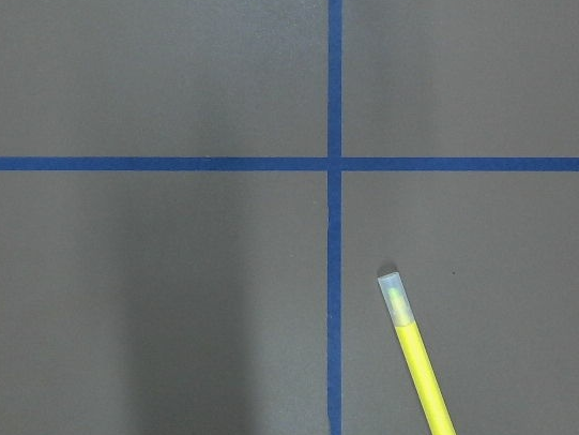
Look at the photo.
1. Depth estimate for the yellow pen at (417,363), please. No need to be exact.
Looks like 35 centimeters.
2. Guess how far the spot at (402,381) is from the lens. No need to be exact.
Approximately 36 centimeters.
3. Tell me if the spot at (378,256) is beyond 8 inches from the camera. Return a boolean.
true
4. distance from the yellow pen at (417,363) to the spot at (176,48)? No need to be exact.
I'd say 28 centimeters.
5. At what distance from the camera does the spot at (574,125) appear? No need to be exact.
35 centimeters or so.
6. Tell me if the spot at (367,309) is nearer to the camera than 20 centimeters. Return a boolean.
false
